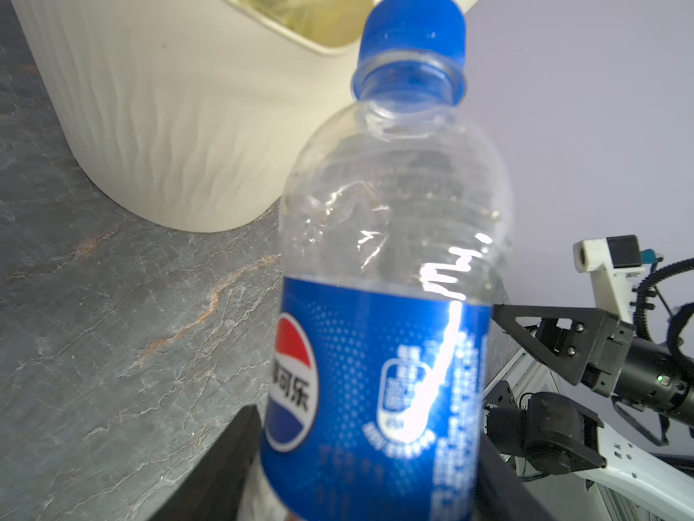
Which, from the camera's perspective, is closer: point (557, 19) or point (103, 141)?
point (103, 141)

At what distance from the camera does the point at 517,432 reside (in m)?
0.427

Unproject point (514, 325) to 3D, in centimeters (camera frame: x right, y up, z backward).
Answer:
(16.5, -6.0, -29.1)

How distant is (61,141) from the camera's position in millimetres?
266

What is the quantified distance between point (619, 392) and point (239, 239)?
0.413m

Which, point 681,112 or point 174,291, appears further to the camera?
point 681,112

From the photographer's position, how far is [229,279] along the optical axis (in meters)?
0.318

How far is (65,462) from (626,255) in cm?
51.1

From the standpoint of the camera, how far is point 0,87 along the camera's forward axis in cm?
25.0

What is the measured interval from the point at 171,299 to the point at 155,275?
0.026m

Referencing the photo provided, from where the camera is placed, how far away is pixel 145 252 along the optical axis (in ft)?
0.917

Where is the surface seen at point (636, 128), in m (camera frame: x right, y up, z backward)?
(0.491, 0.209, -0.499)

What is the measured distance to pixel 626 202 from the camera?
52.4 centimetres

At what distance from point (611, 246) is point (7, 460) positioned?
1.734 feet

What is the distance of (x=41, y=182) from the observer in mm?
249

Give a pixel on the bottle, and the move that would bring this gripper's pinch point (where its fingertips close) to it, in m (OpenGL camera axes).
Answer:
[387,316], offset (0.009, 0.040, 0.041)

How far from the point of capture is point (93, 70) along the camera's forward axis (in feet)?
0.483

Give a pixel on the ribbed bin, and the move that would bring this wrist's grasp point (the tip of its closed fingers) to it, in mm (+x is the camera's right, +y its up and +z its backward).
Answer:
[174,126], offset (-97, 121, -71)

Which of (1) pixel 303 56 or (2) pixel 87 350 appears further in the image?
(2) pixel 87 350
